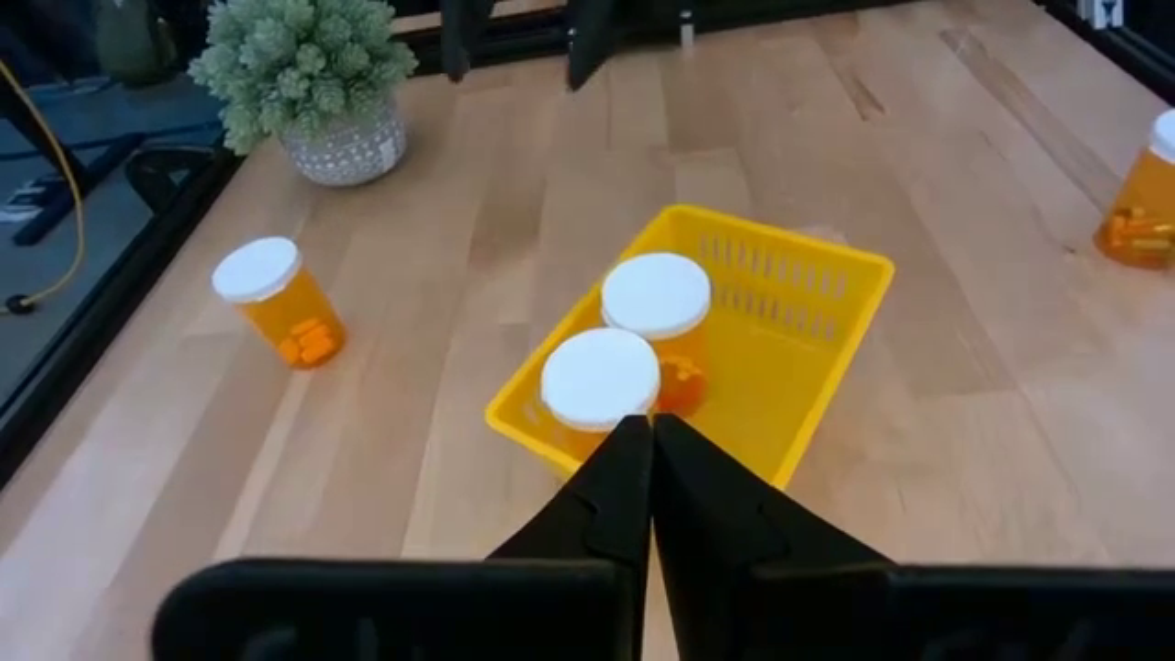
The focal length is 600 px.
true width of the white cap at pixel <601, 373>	41 mm
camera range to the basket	281 mm
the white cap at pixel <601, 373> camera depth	210 mm
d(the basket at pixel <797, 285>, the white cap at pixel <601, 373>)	124 mm
